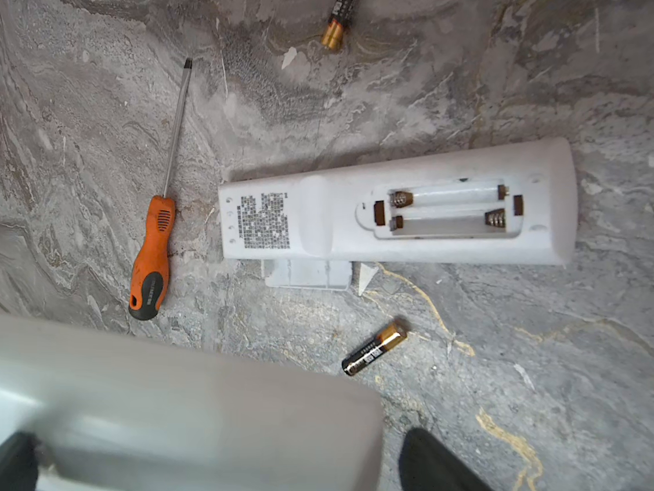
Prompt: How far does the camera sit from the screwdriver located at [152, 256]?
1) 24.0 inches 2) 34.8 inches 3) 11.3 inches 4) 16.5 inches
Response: 3

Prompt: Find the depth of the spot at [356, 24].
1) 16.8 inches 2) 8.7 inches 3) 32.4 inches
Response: 2

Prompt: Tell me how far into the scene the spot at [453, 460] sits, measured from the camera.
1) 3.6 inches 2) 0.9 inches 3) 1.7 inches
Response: 1

